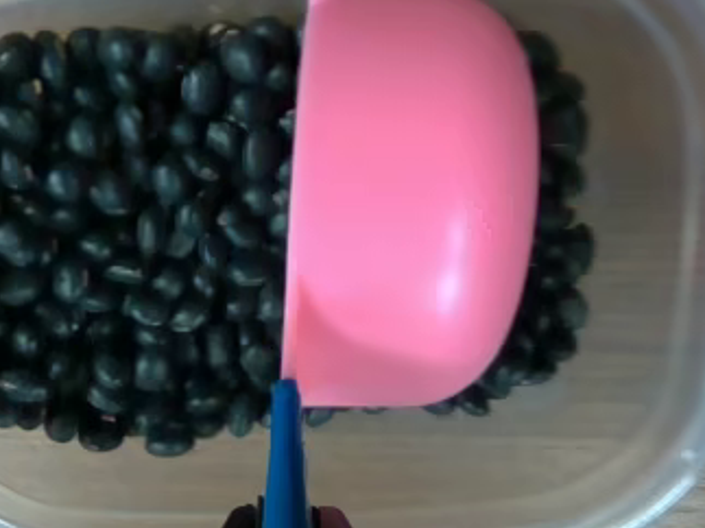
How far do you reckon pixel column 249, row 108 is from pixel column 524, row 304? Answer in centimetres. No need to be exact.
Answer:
Approx. 8 cm.
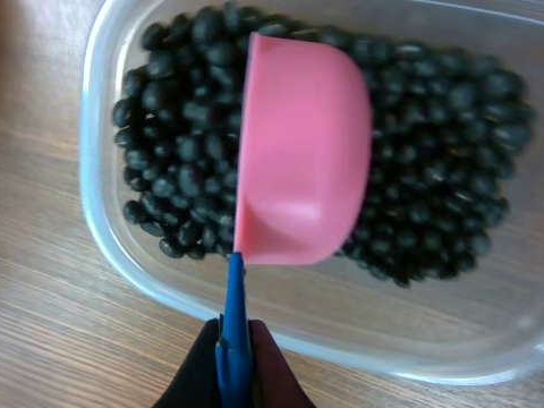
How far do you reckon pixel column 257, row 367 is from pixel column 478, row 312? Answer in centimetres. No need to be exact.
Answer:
Approx. 16 cm.
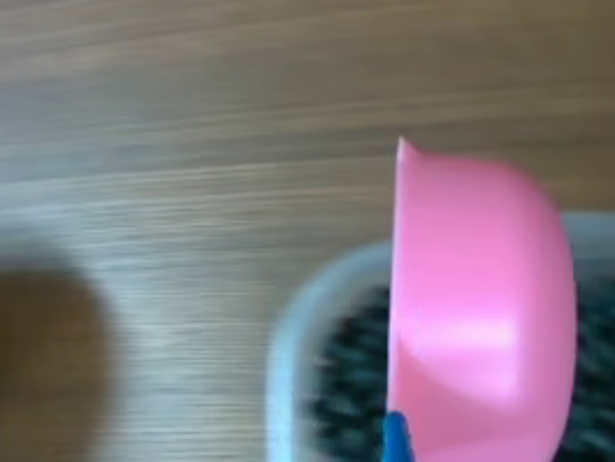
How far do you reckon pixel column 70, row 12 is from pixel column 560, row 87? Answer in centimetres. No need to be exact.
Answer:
Approx. 24 cm.
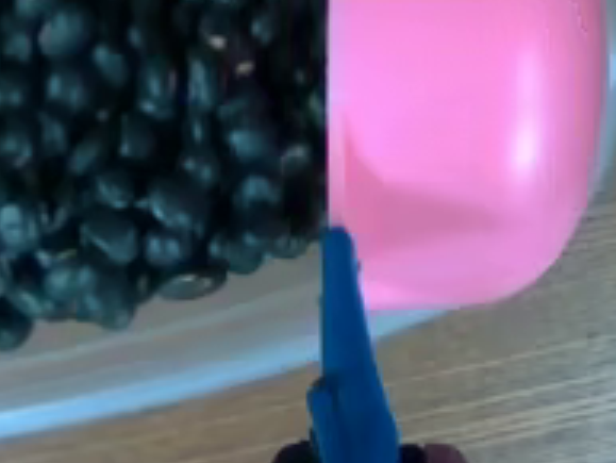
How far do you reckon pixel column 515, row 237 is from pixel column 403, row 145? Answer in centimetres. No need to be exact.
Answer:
Approx. 2 cm.
